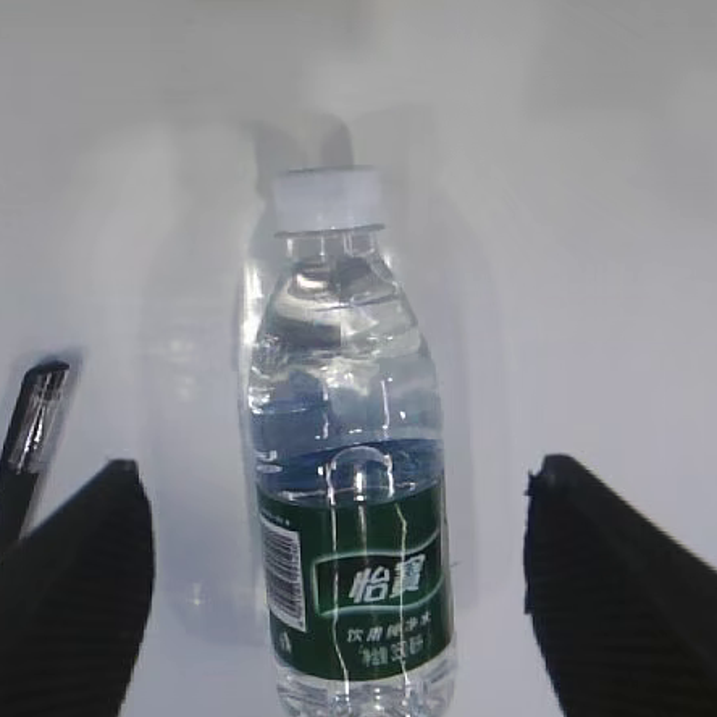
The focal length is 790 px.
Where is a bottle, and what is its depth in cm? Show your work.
Position in the image: (343, 385)
Endpoints: (253, 458), (442, 446)
Span in pixels = sqrt((442 - 253)^2 + (458 - 446)^2) = 189 px
Real span: about 5.8 cm
Distance = focal length * real span / span in pixels = 790 * 5.8 / 189 = 24.2 cm
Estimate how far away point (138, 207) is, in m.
0.26
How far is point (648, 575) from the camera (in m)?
0.08
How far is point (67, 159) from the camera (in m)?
0.26
